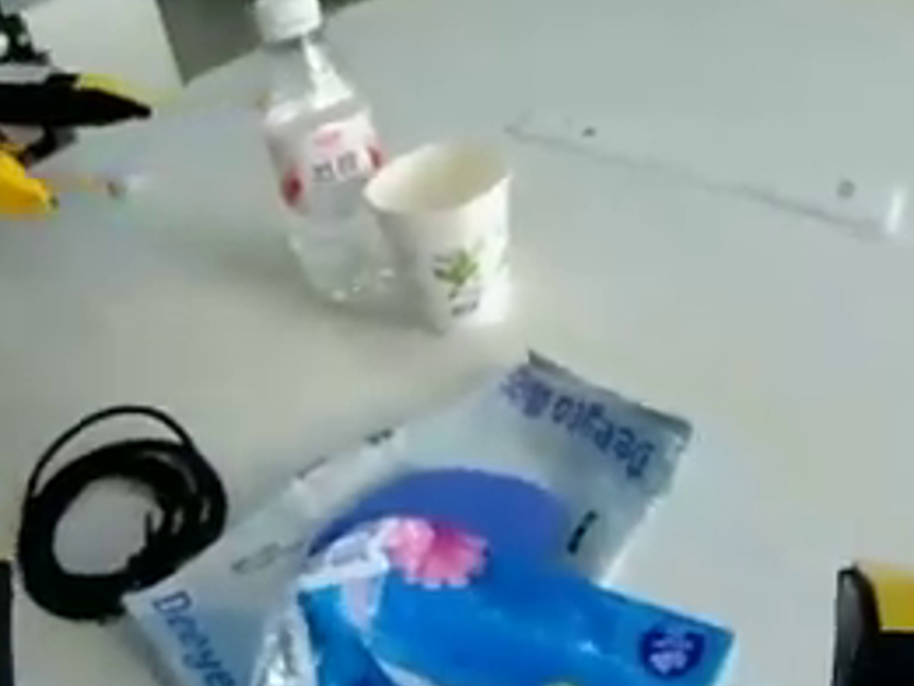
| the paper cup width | 6.0 centimetres. |
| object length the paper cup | 9.8 centimetres. |
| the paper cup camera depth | 35.2 centimetres. |
